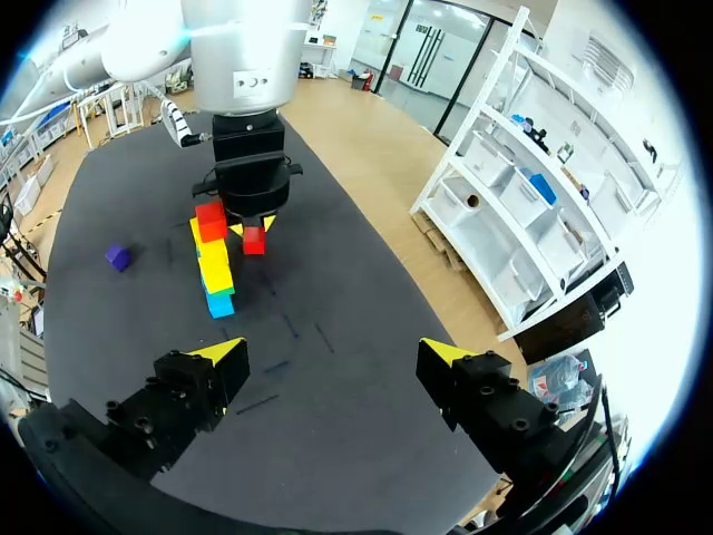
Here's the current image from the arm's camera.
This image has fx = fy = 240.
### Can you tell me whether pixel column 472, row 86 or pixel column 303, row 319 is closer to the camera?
pixel column 303, row 319

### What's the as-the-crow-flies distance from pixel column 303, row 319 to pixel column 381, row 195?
151 cm

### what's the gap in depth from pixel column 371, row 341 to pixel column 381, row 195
135 cm

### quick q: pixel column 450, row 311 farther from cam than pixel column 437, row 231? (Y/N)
N

